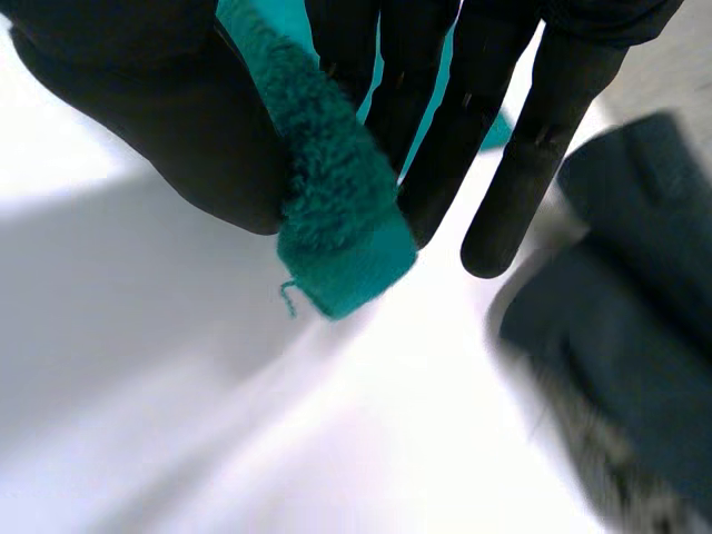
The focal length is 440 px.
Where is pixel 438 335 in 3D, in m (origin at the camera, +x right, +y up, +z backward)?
(0.051, -0.042, -0.257)

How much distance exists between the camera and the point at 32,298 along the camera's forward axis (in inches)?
5.72

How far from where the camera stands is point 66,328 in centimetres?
14.9

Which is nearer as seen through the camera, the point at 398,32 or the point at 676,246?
the point at 398,32

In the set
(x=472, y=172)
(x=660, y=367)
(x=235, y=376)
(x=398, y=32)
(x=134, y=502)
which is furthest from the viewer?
(x=472, y=172)

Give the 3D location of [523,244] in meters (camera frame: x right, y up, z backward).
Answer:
(0.131, 0.015, -0.336)

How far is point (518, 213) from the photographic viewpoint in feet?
0.41

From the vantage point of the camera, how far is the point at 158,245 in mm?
175

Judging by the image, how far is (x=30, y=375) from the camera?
13.9 cm

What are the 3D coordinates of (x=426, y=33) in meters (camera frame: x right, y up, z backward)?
(0.021, 0.063, -0.120)

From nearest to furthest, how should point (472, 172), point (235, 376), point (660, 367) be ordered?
point (235, 376)
point (660, 367)
point (472, 172)

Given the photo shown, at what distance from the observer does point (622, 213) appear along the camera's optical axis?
0.826ft

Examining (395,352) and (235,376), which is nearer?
(235,376)

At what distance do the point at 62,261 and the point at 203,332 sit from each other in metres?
0.06

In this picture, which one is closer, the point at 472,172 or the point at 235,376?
the point at 235,376

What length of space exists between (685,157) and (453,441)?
0.20 metres

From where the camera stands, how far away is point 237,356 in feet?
0.60

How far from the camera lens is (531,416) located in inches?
11.35

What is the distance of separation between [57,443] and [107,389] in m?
0.02

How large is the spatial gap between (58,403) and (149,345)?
0.03 m

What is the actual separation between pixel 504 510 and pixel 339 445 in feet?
0.40

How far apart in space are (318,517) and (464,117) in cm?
16.8

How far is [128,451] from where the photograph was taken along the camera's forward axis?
15.0 centimetres
